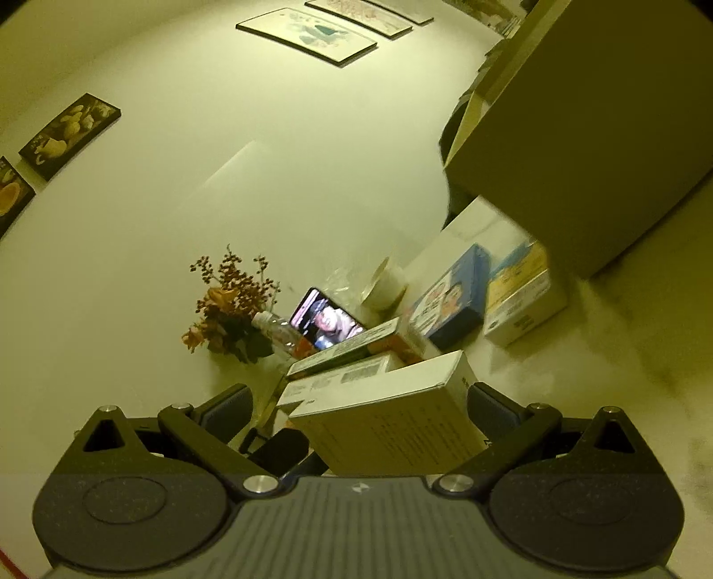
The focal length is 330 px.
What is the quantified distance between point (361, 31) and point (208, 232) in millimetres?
1852

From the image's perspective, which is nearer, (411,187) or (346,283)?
(346,283)

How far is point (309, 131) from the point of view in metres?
1.134

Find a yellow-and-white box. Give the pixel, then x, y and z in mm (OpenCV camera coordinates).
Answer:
(522, 294), at (116, -10, 220)

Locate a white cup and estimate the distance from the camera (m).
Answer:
[386,281], 0.636 m

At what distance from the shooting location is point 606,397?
129mm

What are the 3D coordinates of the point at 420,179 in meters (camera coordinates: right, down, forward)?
(0.231, -0.494, 1.205)

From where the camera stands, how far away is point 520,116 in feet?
0.419

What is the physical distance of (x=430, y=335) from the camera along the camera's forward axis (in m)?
0.339

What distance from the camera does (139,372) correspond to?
0.691m

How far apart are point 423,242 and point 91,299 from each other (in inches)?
41.40

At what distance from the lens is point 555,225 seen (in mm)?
162

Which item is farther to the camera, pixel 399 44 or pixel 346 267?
pixel 399 44

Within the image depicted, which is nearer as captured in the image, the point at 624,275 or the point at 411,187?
the point at 624,275

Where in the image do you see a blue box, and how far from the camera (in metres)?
(450, 299), 0.344 metres

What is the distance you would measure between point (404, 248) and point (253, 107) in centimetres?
83.3

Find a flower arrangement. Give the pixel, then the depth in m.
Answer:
(232,303), 0.686 m

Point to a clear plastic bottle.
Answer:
(279,328)

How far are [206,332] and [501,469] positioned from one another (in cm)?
70.1

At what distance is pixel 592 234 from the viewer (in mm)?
155

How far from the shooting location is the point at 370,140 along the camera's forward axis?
1.208 m

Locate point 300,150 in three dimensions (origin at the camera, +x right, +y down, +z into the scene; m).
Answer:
(-0.215, -0.562, 1.082)
